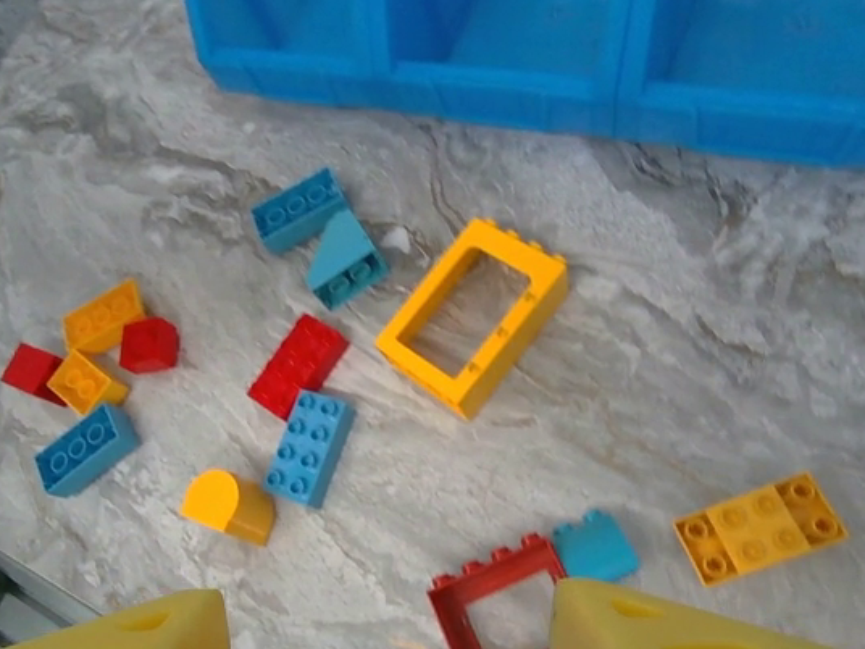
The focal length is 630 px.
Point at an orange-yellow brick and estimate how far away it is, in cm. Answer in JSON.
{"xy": [94, 326], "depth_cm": 45.3}
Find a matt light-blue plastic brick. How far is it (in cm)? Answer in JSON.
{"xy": [100, 439], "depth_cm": 41.3}
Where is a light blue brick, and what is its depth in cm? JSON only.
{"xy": [593, 548], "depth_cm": 29.0}
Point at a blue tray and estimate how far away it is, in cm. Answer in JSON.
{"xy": [751, 71], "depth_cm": 37.1}
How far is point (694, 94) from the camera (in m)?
0.320
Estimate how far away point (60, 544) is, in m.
0.419
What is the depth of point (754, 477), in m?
0.303
